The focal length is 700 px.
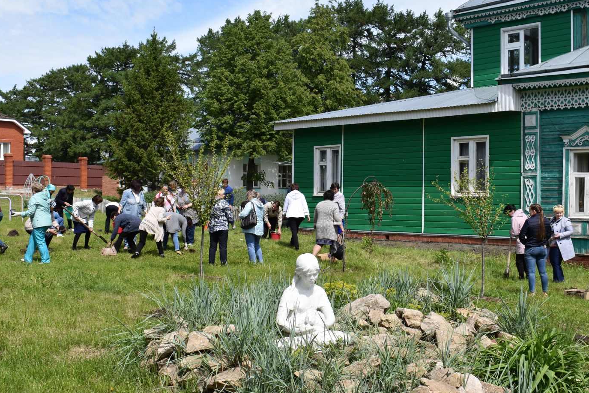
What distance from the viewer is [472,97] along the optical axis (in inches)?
769

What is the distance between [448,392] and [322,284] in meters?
4.14

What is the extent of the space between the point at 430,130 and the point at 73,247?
987 centimetres

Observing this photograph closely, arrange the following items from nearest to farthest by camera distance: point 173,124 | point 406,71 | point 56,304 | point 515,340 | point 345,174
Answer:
point 515,340 → point 56,304 → point 345,174 → point 173,124 → point 406,71

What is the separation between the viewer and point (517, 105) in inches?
684

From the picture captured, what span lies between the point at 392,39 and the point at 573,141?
36.7 meters

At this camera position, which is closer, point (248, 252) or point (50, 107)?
point (248, 252)

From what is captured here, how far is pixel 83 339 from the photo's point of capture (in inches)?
315

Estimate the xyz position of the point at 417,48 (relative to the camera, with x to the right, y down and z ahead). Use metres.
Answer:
(9.08, -10.87, 51.20)

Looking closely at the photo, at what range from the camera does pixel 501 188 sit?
17718mm

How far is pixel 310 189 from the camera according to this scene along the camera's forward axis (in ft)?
73.9

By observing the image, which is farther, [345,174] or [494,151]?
[345,174]

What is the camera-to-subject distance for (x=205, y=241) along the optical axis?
1795 centimetres

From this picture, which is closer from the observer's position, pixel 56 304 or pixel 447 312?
pixel 447 312

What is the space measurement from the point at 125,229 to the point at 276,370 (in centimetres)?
1031

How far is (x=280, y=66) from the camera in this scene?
130 feet

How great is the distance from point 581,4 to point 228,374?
1705cm

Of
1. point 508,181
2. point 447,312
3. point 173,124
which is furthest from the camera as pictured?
point 173,124

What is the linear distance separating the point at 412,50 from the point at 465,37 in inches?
152

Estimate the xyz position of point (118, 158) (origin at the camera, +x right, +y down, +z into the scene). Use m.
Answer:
(-8.36, -1.79, 33.32)

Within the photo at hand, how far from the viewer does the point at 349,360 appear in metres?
6.21

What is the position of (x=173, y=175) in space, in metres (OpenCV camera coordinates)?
(-2.04, -0.36, 11.81)

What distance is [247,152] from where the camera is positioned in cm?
3911
